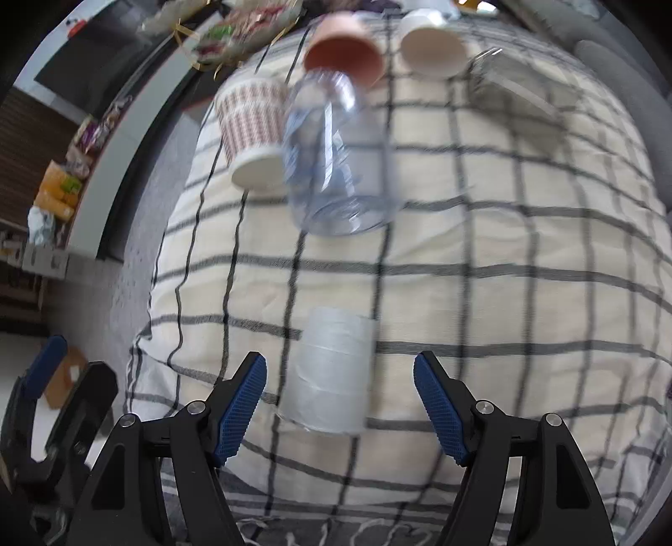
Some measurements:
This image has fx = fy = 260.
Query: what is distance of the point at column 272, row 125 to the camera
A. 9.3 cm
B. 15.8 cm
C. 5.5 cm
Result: B. 15.8 cm
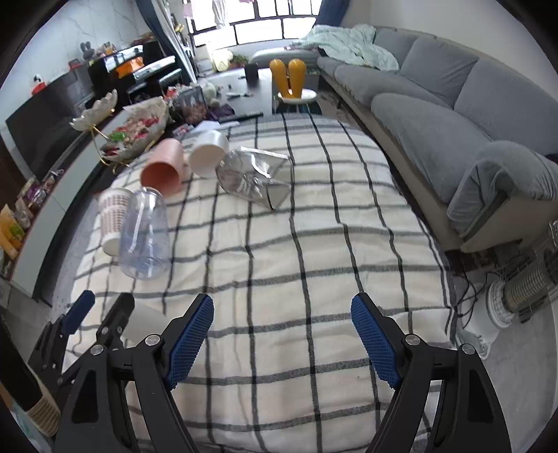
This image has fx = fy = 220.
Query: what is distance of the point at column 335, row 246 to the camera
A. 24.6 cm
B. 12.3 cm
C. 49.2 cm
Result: A. 24.6 cm
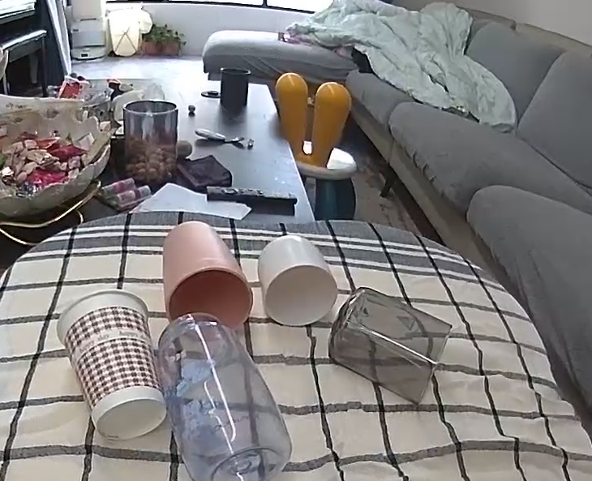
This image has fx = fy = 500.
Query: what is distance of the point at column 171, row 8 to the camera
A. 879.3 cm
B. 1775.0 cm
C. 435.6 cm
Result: C. 435.6 cm
